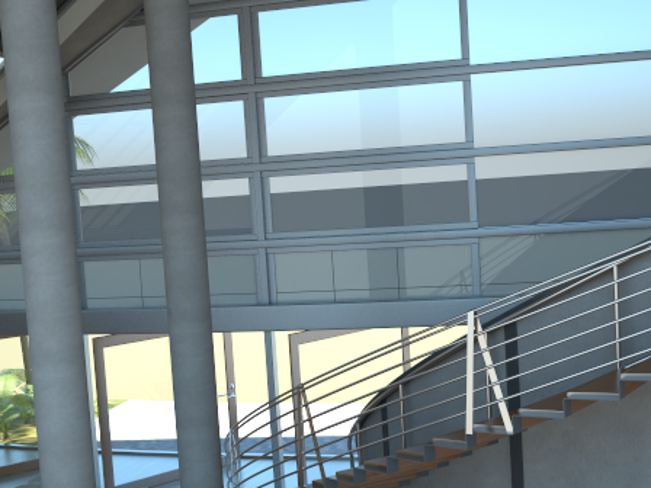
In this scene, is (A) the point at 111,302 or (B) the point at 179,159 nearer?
(B) the point at 179,159

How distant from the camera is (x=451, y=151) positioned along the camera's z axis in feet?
46.9

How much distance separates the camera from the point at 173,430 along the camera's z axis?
16.2 meters

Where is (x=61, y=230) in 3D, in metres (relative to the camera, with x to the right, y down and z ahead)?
(-1.80, -0.09, 8.76)

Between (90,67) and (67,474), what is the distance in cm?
780

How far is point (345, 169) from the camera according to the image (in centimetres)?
1462

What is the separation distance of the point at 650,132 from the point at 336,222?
3.55 metres

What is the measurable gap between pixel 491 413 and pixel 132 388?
6987 millimetres

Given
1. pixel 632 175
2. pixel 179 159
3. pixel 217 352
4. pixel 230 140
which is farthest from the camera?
pixel 217 352

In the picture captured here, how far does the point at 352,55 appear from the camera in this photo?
47.7 ft

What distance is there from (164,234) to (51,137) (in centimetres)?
241

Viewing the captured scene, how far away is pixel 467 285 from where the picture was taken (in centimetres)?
1439

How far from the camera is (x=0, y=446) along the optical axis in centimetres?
1693

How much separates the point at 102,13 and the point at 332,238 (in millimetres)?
3650

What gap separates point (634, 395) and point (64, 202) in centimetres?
417

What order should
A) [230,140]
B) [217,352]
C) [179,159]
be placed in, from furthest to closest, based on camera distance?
[217,352]
[230,140]
[179,159]

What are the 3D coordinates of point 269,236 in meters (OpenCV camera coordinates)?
(-0.65, -0.09, 14.93)

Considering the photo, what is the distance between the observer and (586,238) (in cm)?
1411

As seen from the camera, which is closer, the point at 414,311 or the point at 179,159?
the point at 179,159

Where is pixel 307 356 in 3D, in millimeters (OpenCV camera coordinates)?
(-208, 1284, 14622)

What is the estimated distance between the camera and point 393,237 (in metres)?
14.5

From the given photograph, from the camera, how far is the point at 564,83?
1405cm

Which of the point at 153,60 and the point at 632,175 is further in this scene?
the point at 632,175
